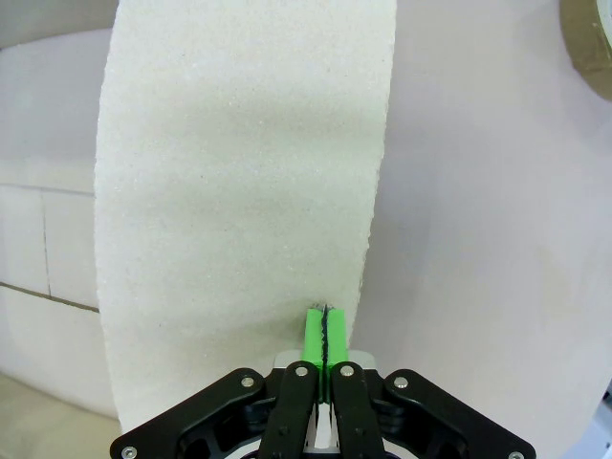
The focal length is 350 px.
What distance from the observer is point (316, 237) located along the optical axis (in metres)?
0.133

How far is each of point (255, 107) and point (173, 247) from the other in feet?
0.198

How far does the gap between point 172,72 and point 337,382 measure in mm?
118

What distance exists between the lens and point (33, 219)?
22.5 centimetres

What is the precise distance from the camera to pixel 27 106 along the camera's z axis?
8.00 inches

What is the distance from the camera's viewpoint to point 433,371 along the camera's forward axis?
25.6 centimetres

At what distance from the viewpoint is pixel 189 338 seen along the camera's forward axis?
137 millimetres

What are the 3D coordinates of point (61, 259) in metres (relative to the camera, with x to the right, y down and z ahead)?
(-0.200, 0.018, 0.232)

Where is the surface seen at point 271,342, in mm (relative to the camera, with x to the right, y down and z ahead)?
(-15, 45, 143)

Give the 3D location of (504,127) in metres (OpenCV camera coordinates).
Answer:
(0.142, -0.080, 0.214)

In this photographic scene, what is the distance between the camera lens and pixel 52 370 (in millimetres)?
256

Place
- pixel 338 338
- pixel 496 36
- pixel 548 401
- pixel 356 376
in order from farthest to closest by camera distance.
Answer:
pixel 548 401 > pixel 496 36 > pixel 338 338 > pixel 356 376

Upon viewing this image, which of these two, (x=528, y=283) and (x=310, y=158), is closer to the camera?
(x=310, y=158)

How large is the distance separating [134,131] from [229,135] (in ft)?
0.118

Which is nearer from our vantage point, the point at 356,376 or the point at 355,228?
the point at 356,376

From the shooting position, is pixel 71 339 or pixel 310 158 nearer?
pixel 310 158

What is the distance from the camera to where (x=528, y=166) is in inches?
8.66

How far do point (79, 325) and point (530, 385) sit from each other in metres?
0.416

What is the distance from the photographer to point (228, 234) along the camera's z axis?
0.419 feet

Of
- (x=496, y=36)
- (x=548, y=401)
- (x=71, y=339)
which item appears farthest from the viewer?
(x=548, y=401)

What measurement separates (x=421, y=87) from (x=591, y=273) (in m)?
0.229

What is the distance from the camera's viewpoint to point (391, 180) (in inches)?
8.77

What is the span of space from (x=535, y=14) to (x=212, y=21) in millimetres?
255
